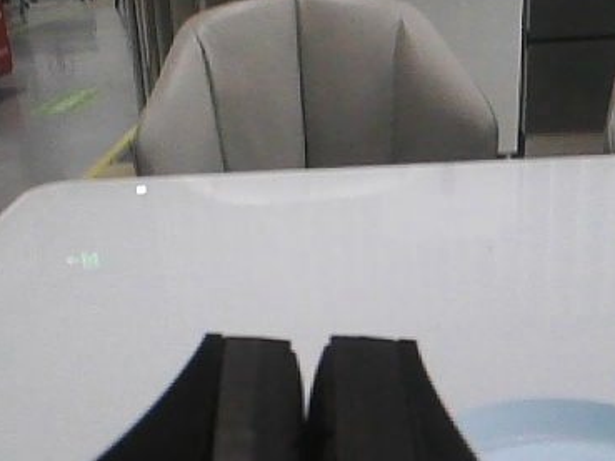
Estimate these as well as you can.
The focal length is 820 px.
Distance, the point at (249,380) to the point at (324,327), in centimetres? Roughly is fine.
47 centimetres

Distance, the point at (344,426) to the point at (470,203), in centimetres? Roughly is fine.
71 centimetres

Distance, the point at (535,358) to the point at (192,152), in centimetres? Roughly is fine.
69 centimetres

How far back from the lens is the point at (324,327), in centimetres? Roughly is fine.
57 centimetres

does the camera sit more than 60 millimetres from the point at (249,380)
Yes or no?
yes

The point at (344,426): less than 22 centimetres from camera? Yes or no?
yes

